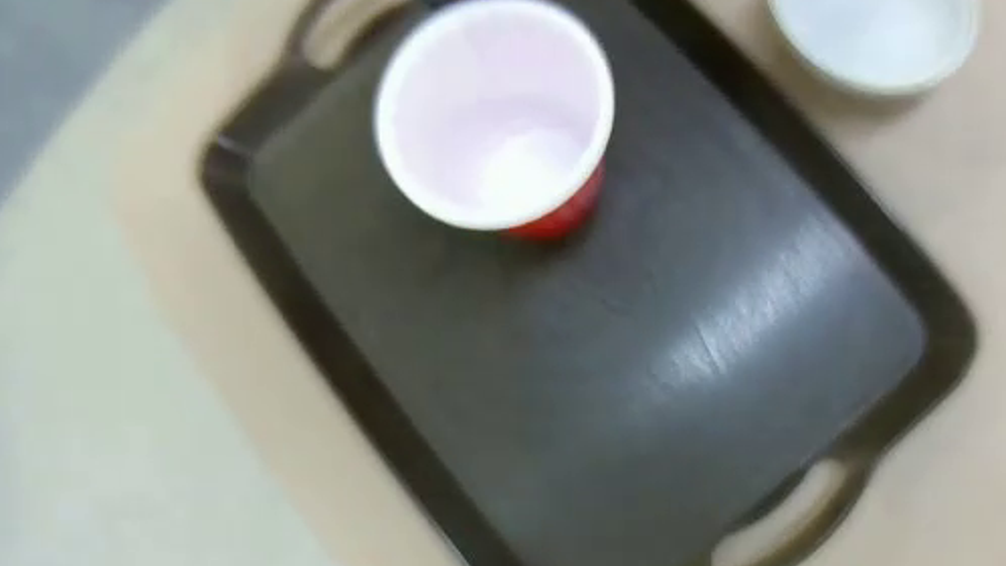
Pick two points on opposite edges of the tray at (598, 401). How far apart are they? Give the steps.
True size ≈ 28.8 cm
Opposite edges: (367, 436), (779, 93)
Size in the image = √((779 - 367)² + (436 - 93)²) = 536 px
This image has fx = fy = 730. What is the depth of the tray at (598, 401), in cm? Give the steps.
Depth = focal length · true size / size in the image = 730 · 28.8 / 536 = 39.2 cm
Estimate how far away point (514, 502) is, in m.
0.377
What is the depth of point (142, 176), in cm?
39.9
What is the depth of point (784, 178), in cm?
37.3
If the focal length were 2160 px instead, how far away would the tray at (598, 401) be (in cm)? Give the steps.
Depth = focal length · true size / size in the image = 2160 · 28.8 / 536 = 116.1 cm
